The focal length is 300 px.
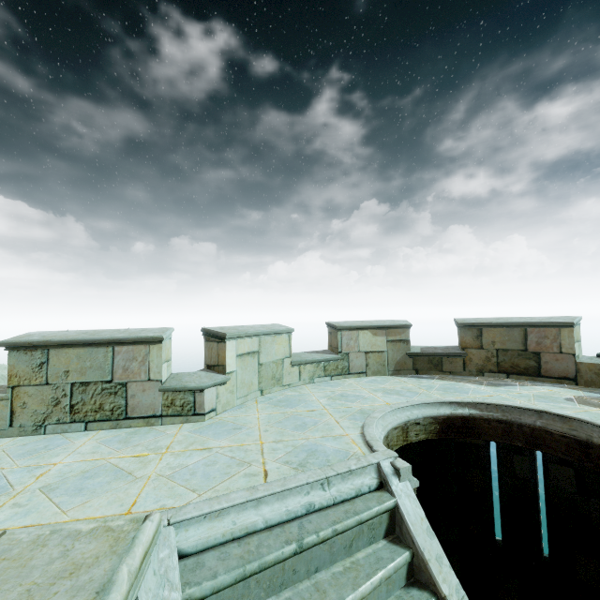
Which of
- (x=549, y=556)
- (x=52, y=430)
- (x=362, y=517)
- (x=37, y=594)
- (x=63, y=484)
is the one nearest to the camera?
(x=37, y=594)

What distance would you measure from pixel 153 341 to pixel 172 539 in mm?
3191

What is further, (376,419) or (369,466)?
(376,419)

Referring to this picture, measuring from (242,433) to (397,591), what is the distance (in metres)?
2.57

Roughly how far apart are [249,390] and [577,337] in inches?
298

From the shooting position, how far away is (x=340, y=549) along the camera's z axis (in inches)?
105

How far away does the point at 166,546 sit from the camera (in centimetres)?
228

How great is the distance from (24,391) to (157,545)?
397 cm

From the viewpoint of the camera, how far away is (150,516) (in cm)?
203

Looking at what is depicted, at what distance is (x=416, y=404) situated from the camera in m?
5.54

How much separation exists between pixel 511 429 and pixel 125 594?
5922 mm

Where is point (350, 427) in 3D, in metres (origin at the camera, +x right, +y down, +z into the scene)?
(0.77, 1.95, 4.60)

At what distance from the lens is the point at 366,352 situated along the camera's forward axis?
27.3 ft

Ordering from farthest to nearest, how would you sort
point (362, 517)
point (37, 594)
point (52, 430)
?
point (52, 430), point (362, 517), point (37, 594)

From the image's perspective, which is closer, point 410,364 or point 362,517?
point 362,517

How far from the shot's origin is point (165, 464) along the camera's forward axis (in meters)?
3.56

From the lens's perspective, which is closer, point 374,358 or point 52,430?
point 52,430

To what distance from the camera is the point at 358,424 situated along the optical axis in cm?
471

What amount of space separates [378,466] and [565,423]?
3.56 m

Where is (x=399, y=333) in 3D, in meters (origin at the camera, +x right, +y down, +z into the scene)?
(2.81, 0.94, 8.45)

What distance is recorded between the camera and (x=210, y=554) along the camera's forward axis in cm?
239

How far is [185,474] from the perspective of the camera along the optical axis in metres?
3.31

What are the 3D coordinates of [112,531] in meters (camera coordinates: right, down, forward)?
(-1.18, 1.45, 1.89)
